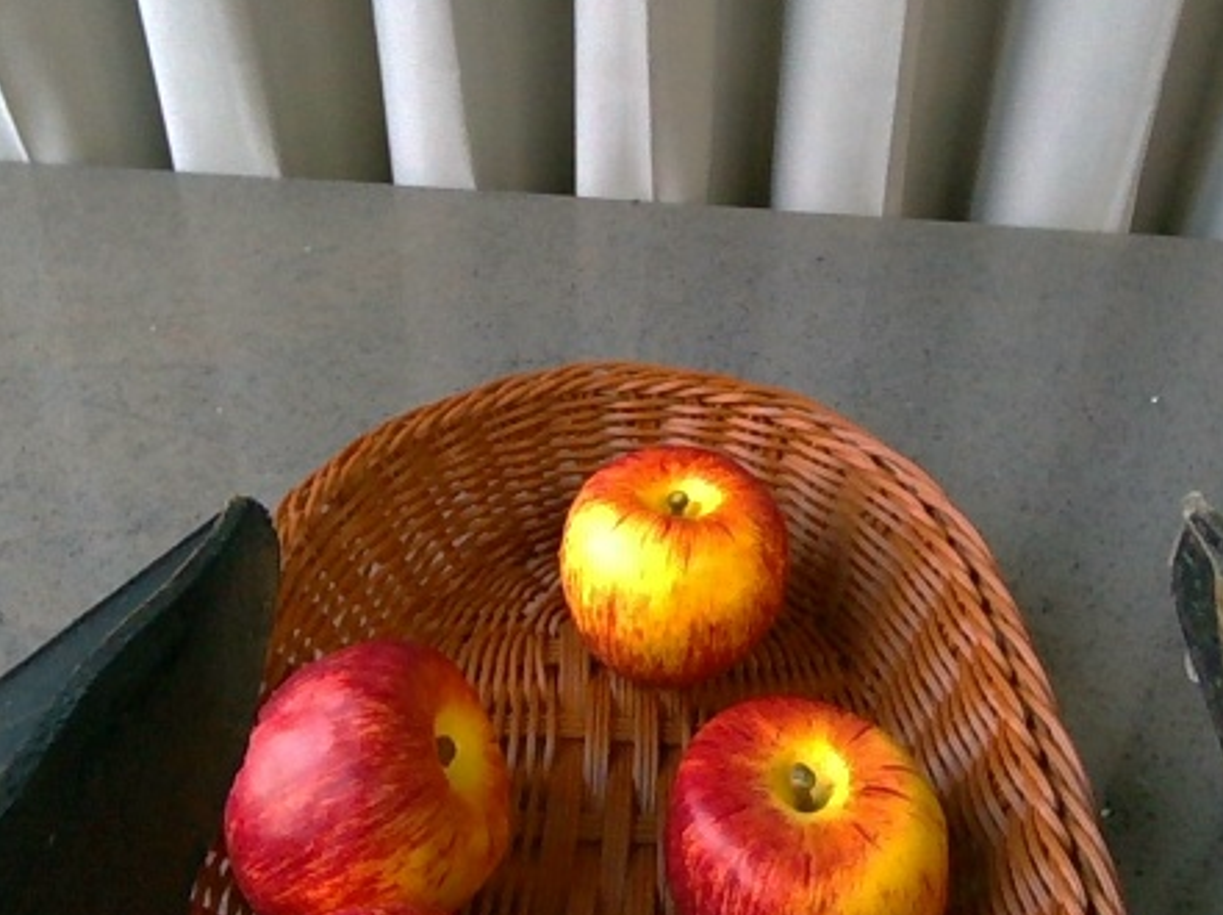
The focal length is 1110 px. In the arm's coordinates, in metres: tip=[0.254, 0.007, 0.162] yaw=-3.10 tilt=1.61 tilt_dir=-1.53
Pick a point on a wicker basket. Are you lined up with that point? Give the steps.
Wicker basket: at (991, 666)
Spot straight below the gripper: below the image
Gap right in the image ≈ 0.101 m
Gap up in the image ≈ 0.141 m
Image right, in the arm's axes = (cos(yaw), sin(yaw)) = (cos(-3.10), sin(-3.10)) = (-0.999, -0.042)
Image up, in the arm's axes = (-sin(yaw), cos(yaw)) = (0.042, -0.999)
Move = gap right · image right + gap up · image up = 0.101 · (-0.999, -0.042) + 0.141 · (0.042, -0.999) = (-0.095, -0.145) m
New position = tip + move = (0.254, 0.007) + (-0.095, -0.145) = (0.159, -0.138) m
Distance to move = √((-0.095)² + (-0.145)²) = 0.173 m
Lined up (within 0.02 m)? 0.173 ≥ 0.02, so no
